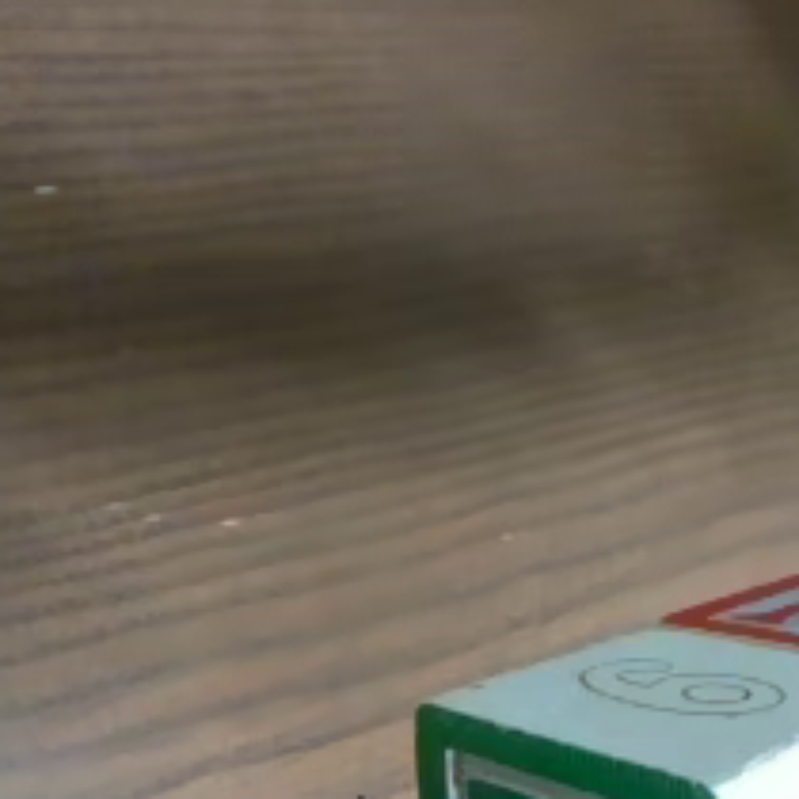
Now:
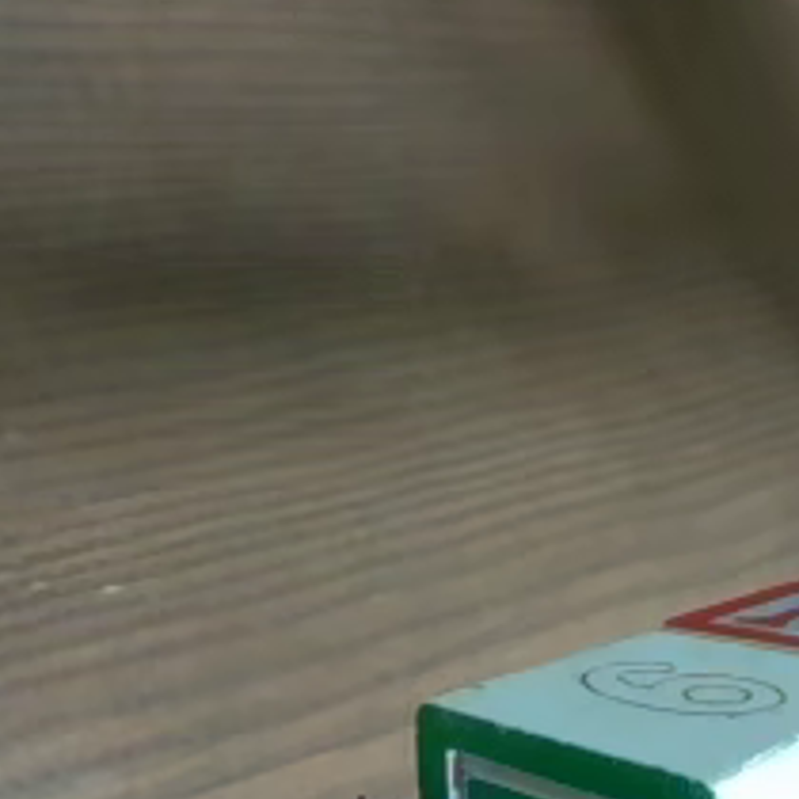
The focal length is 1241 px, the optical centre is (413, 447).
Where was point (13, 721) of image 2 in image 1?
[125, 665]
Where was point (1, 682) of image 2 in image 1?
[113, 623]
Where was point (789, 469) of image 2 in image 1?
out of view
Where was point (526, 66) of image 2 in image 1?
out of view
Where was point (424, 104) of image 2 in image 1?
out of view
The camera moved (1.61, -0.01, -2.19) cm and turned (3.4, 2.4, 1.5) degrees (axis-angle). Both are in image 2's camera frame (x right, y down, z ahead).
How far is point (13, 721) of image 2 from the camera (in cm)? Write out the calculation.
Same point in image 1: (125, 665)
Lens distortion: small
Corrected for the turn = (125, 665) rotated by (-3.4, -2.4, -1.5) degrees = (73, 753)
Parallax in x = 73 - 13 = 60 px
Pixels from centre = 73 - 413 = -340 px
Depth = (focal length × move right - pixels from centre × move ahead) / parallax = (1241 × 1.61 - (-340) × (-2.19)) / 60 = (1998.01 - 744.6) / 60 = 1253.41 / 60 = 20.9 cm
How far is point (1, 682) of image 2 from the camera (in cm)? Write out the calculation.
Same point in image 1: (113, 623)
Lens distortion: small
Corrected for the turn = (113, 623) rotated by (-3.4, -2.4, -1.5) degrees = (60, 710)
Parallax in x = 60 - 1 = 59 px
Pixels from centre = 60 - 413 = -353 px
Depth = (focal length × move right - pixels from centre × move ahead) / parallax = (1241 × 1.61 - (-353) × (-2.19)) / 59 = (1998.01 - 773.07) / 59 = 1224.94 / 59 = 20.8 cm
